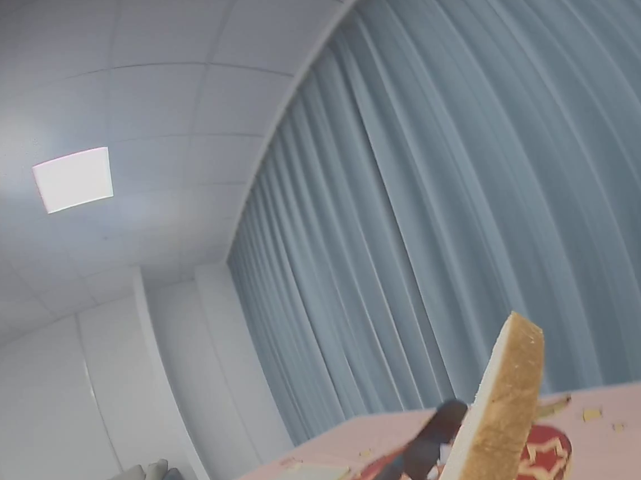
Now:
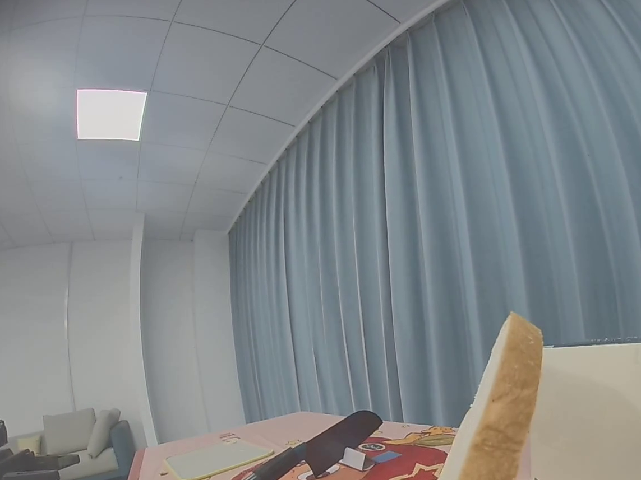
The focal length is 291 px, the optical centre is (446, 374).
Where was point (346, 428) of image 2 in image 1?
[437, 423]
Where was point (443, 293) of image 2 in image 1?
[471, 261]
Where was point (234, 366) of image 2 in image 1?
[266, 388]
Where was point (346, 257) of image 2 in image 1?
[356, 251]
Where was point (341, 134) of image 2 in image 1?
[317, 130]
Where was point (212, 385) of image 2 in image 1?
[250, 412]
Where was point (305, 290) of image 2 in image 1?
[321, 295]
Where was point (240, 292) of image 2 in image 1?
[254, 315]
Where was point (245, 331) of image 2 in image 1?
[270, 352]
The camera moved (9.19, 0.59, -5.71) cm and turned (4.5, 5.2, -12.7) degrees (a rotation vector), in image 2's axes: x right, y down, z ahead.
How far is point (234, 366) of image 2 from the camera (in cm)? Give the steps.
Same point in image 1: (266, 388)
Lens distortion: too large to triangulate
Depth ≈ 317.1 cm
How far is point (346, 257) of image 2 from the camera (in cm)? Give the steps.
Same point in image 1: (356, 251)
Lens distortion: too large to triangulate
Depth ≈ 151.7 cm
